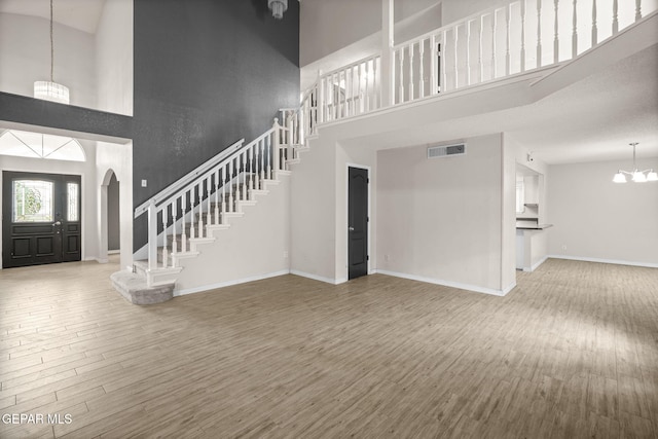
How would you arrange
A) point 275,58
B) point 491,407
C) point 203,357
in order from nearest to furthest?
1. point 491,407
2. point 203,357
3. point 275,58

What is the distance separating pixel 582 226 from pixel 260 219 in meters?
8.26

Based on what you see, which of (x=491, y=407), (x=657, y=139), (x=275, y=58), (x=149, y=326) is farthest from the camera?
(x=275, y=58)

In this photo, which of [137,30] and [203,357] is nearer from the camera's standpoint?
[203,357]

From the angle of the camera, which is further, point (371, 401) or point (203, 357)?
point (203, 357)

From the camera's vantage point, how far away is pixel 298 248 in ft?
20.5

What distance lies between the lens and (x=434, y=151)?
18.4 feet

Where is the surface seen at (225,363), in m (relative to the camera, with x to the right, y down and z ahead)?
(-0.93, 1.29, 2.75)

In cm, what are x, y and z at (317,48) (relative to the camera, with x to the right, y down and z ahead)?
(-30, -438, 783)

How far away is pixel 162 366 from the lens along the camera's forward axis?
2.69 m

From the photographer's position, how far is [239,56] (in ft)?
22.9

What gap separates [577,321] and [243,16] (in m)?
8.45

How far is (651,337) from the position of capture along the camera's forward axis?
3293mm

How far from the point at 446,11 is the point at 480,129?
9.41ft

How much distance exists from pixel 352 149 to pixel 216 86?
11.0 feet

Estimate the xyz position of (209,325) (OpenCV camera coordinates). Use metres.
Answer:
(-1.42, 1.25, 3.61)

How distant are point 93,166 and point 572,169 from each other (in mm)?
12739

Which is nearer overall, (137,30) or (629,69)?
(629,69)

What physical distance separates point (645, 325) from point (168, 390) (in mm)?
5161

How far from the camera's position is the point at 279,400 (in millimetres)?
2213

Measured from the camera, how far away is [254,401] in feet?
7.22

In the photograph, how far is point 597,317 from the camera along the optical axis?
392 cm

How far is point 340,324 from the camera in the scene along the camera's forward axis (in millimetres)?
3656
